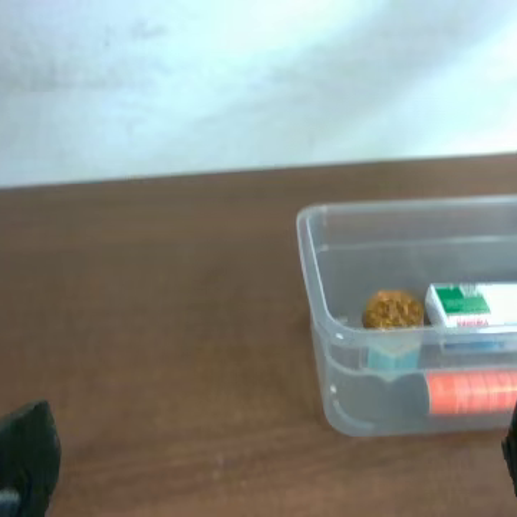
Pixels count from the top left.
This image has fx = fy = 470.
Question: With 60 cm more along my pointing direction, would I still be short of the container seen at <395, 244>? (yes/no)
Answer: No.

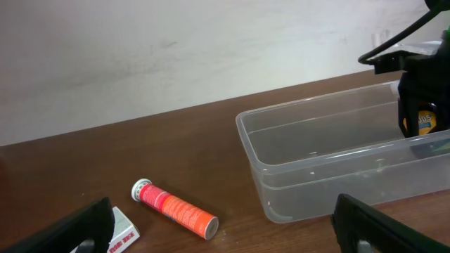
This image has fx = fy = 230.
Question: With 30 cm more along my pointing direction, would I still be short of the container seen at <382, 166>? (yes/no)
Answer: No.

